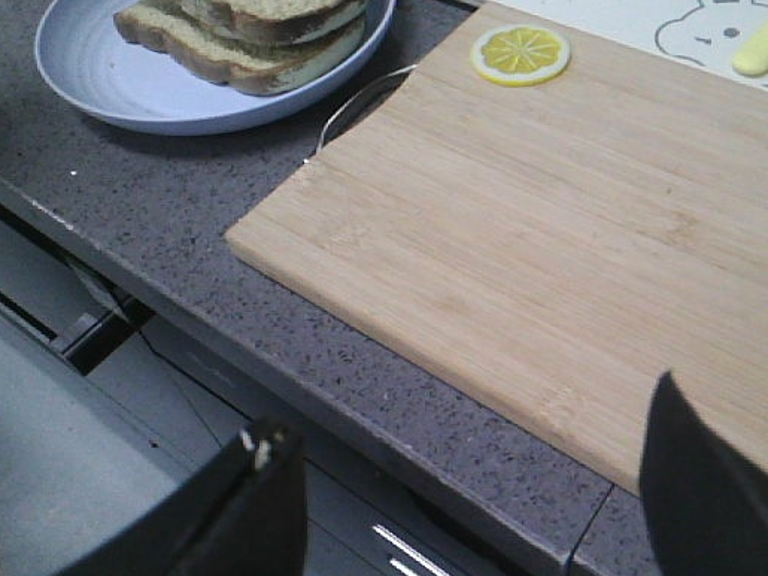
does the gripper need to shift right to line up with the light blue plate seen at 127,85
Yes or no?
No.
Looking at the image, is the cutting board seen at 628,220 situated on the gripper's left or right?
right
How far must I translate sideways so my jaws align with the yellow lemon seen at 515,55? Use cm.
3.1 right
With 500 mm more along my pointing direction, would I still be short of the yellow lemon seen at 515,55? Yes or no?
No.
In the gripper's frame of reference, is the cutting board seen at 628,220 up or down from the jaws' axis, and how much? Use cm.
3.4 down
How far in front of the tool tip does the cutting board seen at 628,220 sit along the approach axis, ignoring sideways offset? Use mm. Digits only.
242
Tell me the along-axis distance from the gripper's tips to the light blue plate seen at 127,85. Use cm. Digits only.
37.3
